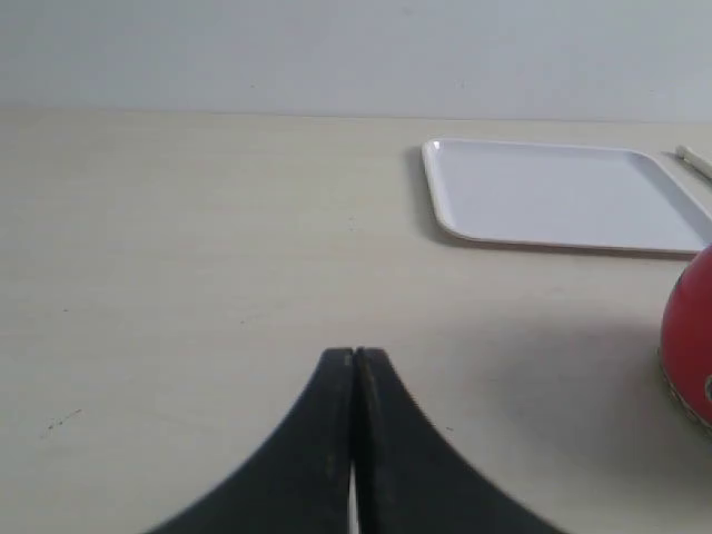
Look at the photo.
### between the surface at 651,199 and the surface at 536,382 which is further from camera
surface at 651,199

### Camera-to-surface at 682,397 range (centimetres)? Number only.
32.5

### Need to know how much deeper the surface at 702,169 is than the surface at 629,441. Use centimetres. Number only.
29.8

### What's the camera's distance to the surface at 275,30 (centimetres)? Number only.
60.6

